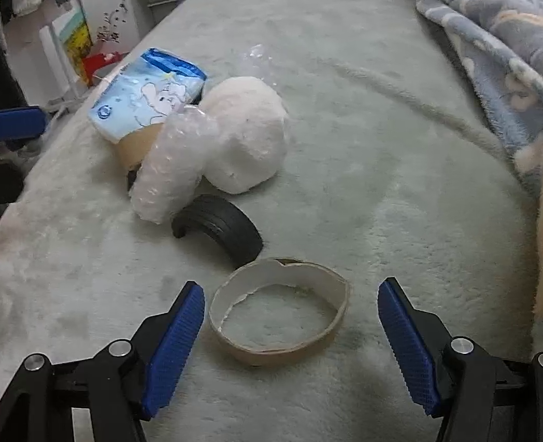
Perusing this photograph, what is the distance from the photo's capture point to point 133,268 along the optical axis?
0.526 ft

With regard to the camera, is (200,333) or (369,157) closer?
(200,333)

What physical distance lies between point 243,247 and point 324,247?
0.041 meters

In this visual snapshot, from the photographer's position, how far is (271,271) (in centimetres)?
13.9

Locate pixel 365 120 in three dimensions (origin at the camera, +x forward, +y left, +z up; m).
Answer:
(0.230, -0.072, 0.077)

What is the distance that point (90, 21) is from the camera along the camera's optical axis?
1.280 meters

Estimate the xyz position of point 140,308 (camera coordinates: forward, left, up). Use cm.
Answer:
(14.5, 6.5, -4.4)

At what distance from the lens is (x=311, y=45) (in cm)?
34.9

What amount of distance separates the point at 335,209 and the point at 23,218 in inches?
9.35

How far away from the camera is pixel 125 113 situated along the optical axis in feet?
0.605

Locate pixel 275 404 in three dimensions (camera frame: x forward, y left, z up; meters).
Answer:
(0.112, -0.001, -0.073)

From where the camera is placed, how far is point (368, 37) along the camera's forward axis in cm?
36.4

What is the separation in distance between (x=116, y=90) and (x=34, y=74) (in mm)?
1435

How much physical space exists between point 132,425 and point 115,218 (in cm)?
15.6

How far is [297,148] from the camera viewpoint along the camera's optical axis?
0.214 m

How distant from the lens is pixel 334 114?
0.780 feet

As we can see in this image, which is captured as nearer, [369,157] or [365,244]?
[365,244]

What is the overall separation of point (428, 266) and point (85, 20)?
193.0cm

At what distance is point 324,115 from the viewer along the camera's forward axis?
0.238 metres

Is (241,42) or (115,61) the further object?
(115,61)

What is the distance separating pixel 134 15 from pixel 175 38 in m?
1.329

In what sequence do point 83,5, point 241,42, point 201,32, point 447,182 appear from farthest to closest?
point 83,5
point 201,32
point 241,42
point 447,182

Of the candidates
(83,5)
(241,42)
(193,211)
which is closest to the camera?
(193,211)
